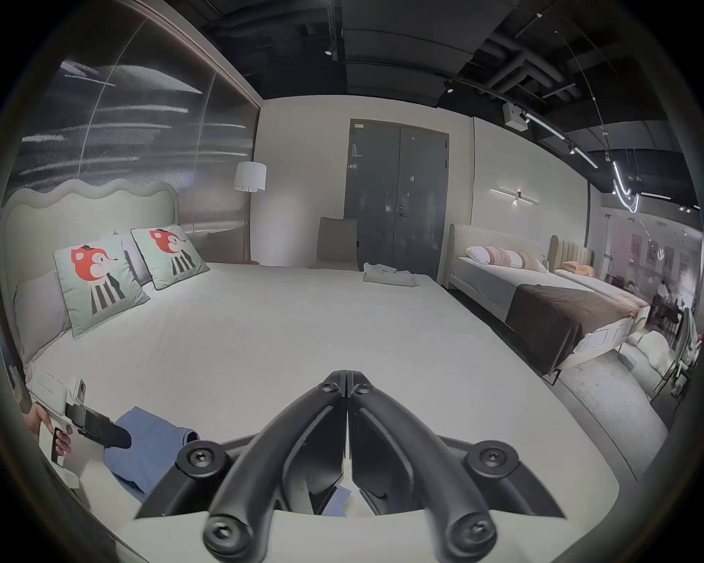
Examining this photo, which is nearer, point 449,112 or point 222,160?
point 222,160

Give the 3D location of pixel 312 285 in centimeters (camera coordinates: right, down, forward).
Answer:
(-19.4, 1.3, 100.9)

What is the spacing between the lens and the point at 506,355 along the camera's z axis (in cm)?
48.7

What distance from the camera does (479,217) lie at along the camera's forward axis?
2.683 metres

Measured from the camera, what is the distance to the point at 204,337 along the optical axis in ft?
1.596

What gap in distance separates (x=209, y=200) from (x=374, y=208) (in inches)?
80.91

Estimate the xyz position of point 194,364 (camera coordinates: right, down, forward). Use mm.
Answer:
(-371, 192, 376)

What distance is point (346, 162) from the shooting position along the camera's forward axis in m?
2.530

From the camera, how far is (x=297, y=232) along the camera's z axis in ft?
9.046

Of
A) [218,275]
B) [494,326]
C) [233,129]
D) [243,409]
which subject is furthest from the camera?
[233,129]

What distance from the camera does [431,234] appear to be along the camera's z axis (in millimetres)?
2818

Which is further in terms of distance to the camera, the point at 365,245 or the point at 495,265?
the point at 365,245

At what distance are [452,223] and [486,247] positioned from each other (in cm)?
63.7

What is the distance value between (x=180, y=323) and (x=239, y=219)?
2.347 m

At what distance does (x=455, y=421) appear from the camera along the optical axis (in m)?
0.297

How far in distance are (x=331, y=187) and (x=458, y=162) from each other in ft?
6.316

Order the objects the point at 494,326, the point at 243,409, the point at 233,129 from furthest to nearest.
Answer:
the point at 233,129 > the point at 494,326 > the point at 243,409

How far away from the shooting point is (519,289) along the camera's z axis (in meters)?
1.376

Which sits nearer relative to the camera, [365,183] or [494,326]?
[494,326]

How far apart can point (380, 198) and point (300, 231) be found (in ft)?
3.867

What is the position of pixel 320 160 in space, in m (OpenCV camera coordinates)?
(-0.426, -1.665, 2.510)

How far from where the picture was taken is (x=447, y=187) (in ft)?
8.570

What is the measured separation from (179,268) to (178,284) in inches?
4.36
